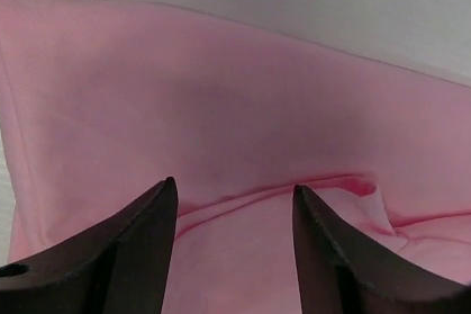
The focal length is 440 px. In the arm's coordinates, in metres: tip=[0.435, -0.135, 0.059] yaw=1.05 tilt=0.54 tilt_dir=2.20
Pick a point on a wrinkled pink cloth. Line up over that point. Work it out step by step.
Wrinkled pink cloth: at (232, 104)
Where the gripper would land: (213, 142)
Error right in the image ≈ 0.009 m
Error up in the image ≈ 0.017 m
Image right, in the arm's axes = (cos(yaw), sin(yaw)) = (cos(1.05), sin(1.05)) = (0.498, 0.867)
Image up, in the arm's axes = (-sin(yaw), cos(yaw)) = (-0.867, 0.498)
Move = error right × image right + error up × image up = 0.009 × (0.498, 0.867) + 0.017 × (-0.867, 0.498) = (-0.010, 0.016) m
Goal = tip + move = (0.435, -0.135) + (-0.010, 0.016) = (0.425, -0.119) m
Distance to move = √((-0.010)² + 0.016²) = 0.019 m
Already lined up (within 0.02 m)? 0.019 < 0.02, so yes
